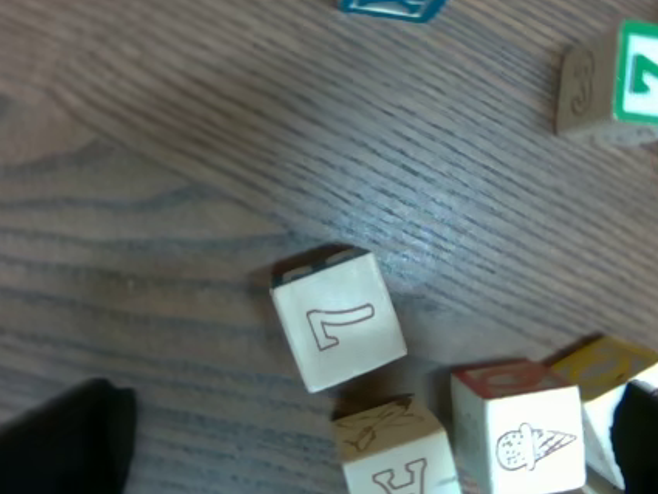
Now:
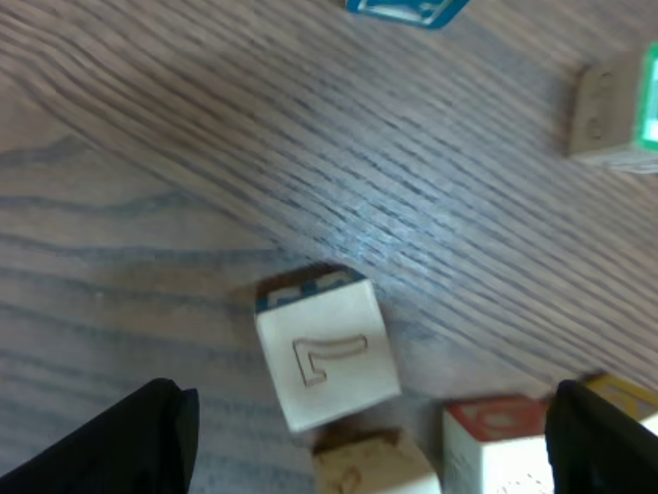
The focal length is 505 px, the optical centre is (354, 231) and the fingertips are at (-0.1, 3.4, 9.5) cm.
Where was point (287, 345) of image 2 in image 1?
[302, 315]
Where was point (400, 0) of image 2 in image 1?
out of view
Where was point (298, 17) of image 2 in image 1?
[296, 20]
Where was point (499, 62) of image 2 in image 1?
[485, 49]
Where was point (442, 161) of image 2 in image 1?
[436, 145]
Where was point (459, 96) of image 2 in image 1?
[449, 83]
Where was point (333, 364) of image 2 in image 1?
[344, 330]
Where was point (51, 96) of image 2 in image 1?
[79, 106]
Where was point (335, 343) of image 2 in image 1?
[344, 311]
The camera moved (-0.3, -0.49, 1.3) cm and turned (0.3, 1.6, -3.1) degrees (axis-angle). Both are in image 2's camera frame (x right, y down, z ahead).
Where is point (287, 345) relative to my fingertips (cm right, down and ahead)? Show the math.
Match in image 1: (302, 315)
Lens distortion: small
Without the rotation = (302, 315) rotated by (-0.3, -1.6, 3.1) degrees = (283, 315)
Parallax in y = 315 - 345 = -30 px
Pixels from centre = 315 - 231 = 84 px
Depth = (focal length × move down - pixels from centre × move ahead) / parallax = (505 × (-0.49) - 84 × 1.3) / (-30) = (-247.45 - 109.2) / (-30) = -356.65 / (-30) = 11.9 cm
Right of the camera = (x - centre x) × depth / focal length = (287 - 354) × 11.9 / 505 = -1.6 cm
Down from the camera = (y - centre y) × depth / focal length = (345 - 231) × 11.9 / 505 = 2.7 cm
From the fingertips = (right, down, depth) - fingertips = (-1.6, 2.7, 11.9) - (-0.1, 3.4, 9.5) = (-1.5, -0.7, 2.4) cm
Between the fingers? no
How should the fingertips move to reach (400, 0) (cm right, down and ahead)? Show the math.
Match in image 1: out of view, so can't triangulate
Estimated depth ≈ 13.9 cm
Right of the camera = (x - centre x) × depth / focal length = (400 - 354) × 13.9 / 505 = 1.3 cm
Down from the camera = (y - centre y) × depth / focal length = (0 - 231) × 13.9 / 505 = -6.4 cm
From the fingertips = (right, down, depth) - fingertips = (1.3, -6.4, 13.9) - (-0.1, 3.4, 9.5) = (1.4, -9.8, 4.4) cm
Between the fingers? no
